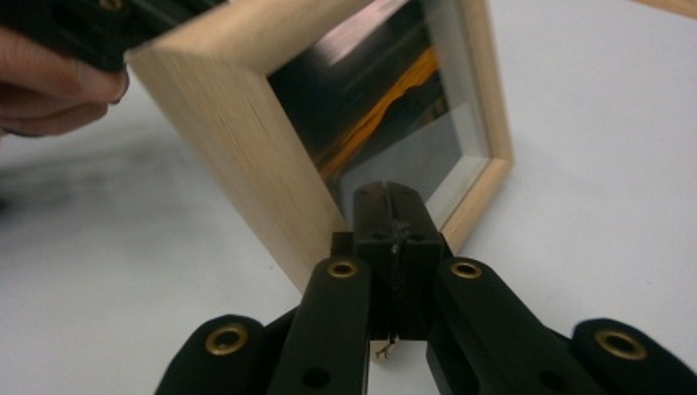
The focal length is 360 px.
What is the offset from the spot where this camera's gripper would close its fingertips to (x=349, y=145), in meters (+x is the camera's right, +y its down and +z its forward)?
(-0.008, -0.025, 0.014)

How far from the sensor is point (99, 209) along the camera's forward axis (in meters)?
0.200

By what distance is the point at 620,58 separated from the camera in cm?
24.9

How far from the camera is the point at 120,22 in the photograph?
0.319 feet

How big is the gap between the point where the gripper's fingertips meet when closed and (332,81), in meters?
0.047

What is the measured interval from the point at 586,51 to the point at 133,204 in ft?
1.047

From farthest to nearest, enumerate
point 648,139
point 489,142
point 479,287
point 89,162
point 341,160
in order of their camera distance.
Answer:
1. point 89,162
2. point 648,139
3. point 489,142
4. point 341,160
5. point 479,287

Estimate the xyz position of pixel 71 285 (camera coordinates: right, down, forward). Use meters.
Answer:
(-0.133, 0.043, 0.171)

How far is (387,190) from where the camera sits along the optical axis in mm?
103

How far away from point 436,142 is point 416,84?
2.8 centimetres

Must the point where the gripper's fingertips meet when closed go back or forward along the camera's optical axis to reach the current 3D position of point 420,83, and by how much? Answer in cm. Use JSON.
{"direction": "forward", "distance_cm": 3.4}

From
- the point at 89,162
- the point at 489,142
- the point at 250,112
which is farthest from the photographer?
the point at 89,162

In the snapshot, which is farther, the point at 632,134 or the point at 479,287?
the point at 632,134

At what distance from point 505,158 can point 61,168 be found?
262 millimetres

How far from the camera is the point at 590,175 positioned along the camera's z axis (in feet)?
0.615

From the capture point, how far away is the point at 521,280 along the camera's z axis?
0.154m

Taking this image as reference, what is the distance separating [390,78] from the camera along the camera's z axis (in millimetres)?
135

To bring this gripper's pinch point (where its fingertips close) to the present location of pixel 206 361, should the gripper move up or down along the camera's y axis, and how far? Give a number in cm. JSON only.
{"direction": "down", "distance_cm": 1.7}

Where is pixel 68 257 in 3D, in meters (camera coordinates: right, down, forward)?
(-0.143, 0.031, 0.181)

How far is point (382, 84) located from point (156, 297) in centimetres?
13.7

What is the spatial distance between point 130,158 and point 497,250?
0.220m

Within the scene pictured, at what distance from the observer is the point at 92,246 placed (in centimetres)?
18.4

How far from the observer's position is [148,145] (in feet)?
0.757

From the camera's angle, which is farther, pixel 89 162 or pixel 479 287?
pixel 89 162

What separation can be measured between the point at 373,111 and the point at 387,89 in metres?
0.011

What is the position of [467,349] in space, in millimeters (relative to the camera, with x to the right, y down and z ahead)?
(19, 24, 57)

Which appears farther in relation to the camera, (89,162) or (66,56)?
(89,162)
